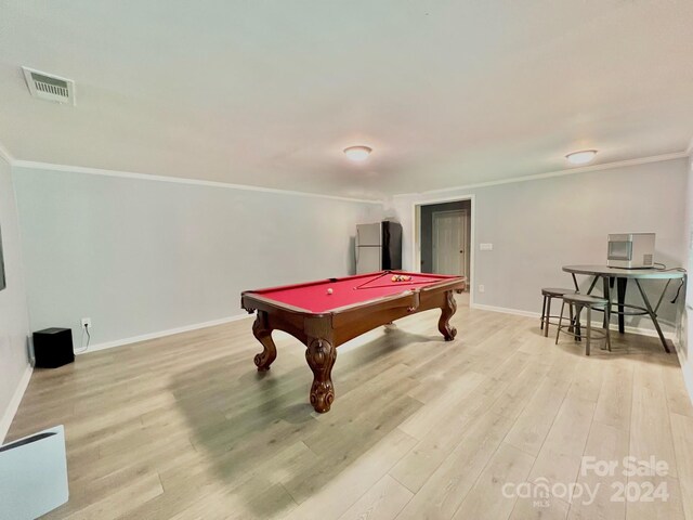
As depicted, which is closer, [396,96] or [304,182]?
[396,96]

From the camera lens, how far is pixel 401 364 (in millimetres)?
2713

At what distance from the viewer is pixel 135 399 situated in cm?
219

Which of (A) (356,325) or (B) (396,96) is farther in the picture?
(A) (356,325)

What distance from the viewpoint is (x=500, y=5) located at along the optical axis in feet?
3.60

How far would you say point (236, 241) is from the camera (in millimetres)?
4324

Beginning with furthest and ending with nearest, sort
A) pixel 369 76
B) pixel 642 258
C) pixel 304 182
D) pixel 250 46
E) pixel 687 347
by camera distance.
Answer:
pixel 304 182 → pixel 642 258 → pixel 687 347 → pixel 369 76 → pixel 250 46

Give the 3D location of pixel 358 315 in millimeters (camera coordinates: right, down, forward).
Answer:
(96, 429, 2139)

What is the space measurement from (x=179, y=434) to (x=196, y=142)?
2299 mm

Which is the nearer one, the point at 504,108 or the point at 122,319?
the point at 504,108

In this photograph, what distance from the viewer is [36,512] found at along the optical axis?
123 centimetres

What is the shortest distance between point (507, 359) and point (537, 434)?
1.15m

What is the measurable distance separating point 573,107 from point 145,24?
8.40 feet

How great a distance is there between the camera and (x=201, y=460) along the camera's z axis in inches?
61.2

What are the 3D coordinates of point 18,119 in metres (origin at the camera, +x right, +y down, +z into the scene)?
(-2.29, -0.98, 1.94)

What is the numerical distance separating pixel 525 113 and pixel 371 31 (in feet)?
4.74

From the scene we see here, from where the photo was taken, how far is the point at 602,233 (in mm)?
3637

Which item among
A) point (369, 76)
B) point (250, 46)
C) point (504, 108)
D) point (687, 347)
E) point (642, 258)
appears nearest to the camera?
point (250, 46)

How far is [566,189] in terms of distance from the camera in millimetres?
3873

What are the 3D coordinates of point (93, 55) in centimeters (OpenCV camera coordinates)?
(-122, -98, 134)

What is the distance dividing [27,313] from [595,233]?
21.9 feet

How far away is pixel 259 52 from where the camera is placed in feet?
4.42

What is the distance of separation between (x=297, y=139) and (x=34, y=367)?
3.38m
